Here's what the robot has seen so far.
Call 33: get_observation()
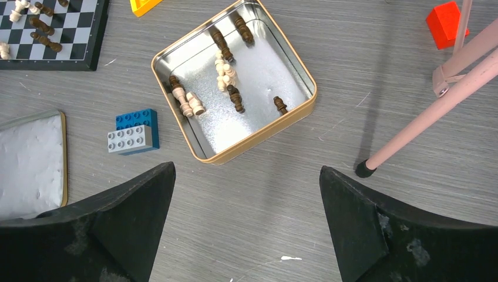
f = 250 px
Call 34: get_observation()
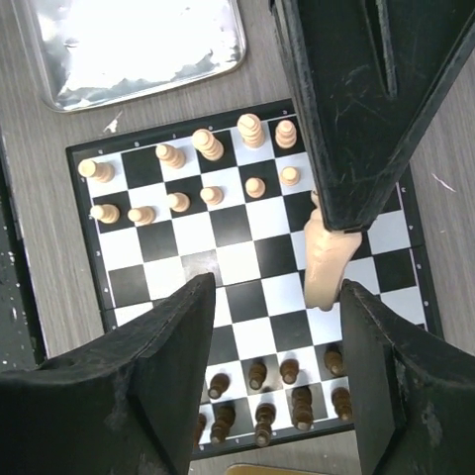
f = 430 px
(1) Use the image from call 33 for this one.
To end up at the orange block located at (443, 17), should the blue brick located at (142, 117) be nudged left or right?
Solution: right
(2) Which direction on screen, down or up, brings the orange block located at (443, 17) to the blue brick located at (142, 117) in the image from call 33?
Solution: down
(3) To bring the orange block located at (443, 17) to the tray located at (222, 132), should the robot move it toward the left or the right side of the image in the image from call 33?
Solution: left
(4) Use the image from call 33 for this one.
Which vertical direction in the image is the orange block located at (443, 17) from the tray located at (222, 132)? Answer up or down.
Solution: up
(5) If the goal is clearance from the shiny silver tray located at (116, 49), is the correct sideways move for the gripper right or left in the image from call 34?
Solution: right
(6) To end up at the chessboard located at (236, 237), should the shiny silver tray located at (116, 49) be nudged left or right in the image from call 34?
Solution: right
